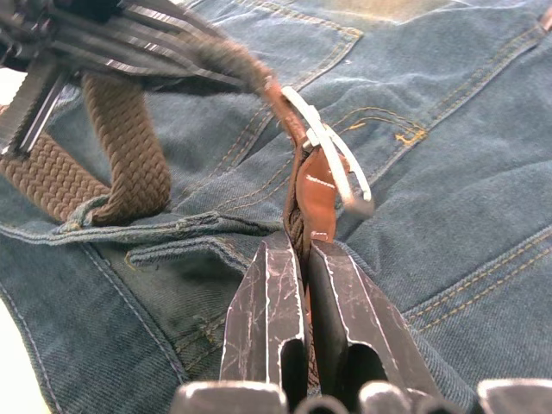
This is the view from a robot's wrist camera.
**Please tell me whether the point at (300, 50) or the point at (83, 280) is farther from the camera.**
the point at (300, 50)

**From where this photo was taken, how far away is the point at (299, 321)?**
62 millimetres

**From the camera's point of view, how much farther is the point at (461, 99) than the point at (172, 364)?**
72 millimetres

**The point at (215, 89) is less than 200 millimetres from camera, true? (yes/no)**
yes

**Estimate the distance from the camera to the point at (109, 339).**
139 millimetres

